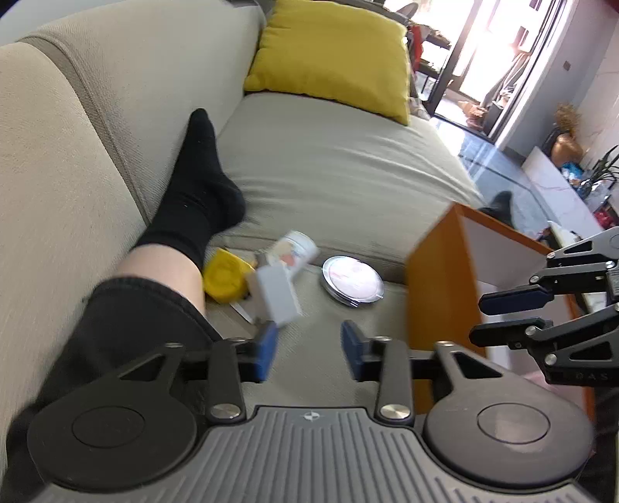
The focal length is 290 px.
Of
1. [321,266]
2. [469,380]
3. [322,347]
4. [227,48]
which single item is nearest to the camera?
[469,380]

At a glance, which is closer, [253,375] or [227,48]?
[253,375]

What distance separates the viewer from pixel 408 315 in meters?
0.32

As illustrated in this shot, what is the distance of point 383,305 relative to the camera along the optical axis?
32.2 cm

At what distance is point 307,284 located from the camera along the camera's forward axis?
316 mm

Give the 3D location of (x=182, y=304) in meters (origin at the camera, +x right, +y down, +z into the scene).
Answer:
(-0.099, 0.037, 0.199)

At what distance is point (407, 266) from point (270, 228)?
18.2 cm

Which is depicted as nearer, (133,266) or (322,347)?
(133,266)

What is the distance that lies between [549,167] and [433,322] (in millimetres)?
2603

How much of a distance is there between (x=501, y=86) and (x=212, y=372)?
11.449 feet

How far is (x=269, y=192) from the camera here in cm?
39.6

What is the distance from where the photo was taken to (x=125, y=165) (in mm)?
242

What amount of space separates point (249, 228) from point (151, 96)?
0.21 m

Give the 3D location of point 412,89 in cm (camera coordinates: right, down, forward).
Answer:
(32.1, -53.7, 78.3)

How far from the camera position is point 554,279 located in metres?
0.15

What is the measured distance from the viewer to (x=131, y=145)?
0.24 m

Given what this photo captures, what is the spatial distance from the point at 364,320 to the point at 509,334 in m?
0.17

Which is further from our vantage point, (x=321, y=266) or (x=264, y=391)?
(x=321, y=266)

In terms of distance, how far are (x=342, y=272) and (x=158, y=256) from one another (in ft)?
0.65

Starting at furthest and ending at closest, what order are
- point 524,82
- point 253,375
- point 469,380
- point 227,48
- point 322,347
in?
point 524,82 > point 227,48 > point 322,347 > point 253,375 > point 469,380

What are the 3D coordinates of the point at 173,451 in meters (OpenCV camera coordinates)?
(-0.027, 0.038, 0.041)

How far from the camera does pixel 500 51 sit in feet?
7.15

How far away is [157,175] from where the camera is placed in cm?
29.6
